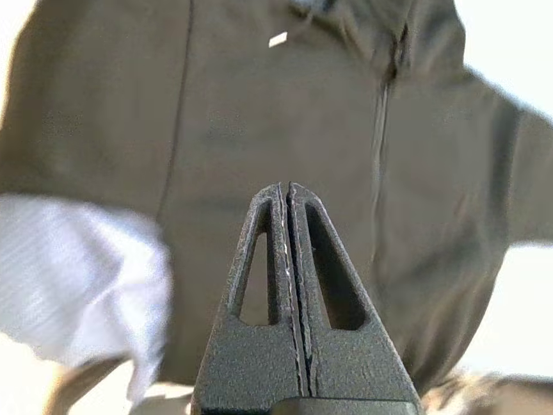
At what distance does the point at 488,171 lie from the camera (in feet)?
2.128

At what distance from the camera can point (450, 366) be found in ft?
2.070

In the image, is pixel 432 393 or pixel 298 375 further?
pixel 432 393

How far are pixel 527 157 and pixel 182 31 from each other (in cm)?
56.7

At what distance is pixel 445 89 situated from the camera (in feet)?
1.917

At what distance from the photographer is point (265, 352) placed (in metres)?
0.076

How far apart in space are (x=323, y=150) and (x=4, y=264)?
0.338 metres

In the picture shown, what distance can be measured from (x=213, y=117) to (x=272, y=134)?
6.8cm

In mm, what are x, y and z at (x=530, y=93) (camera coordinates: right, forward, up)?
(395, 676, 178)

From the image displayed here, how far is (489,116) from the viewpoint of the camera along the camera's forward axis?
635 millimetres

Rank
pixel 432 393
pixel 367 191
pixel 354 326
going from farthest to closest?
pixel 432 393
pixel 367 191
pixel 354 326

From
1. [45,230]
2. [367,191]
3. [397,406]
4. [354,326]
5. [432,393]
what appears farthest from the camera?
[432,393]

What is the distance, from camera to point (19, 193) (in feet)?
1.158

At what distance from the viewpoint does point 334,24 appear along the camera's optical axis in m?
0.460

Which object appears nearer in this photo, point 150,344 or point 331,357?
point 331,357

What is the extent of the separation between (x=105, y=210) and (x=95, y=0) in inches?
7.21

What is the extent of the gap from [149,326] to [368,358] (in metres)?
0.341

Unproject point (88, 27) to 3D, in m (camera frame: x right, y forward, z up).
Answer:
(-0.164, 0.351, 0.157)

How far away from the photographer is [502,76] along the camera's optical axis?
641mm

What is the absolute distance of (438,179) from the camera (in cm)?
58.7

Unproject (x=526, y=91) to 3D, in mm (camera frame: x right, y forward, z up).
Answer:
(387, 673, 179)

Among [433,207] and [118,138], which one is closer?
[118,138]

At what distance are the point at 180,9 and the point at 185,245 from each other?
0.217 m
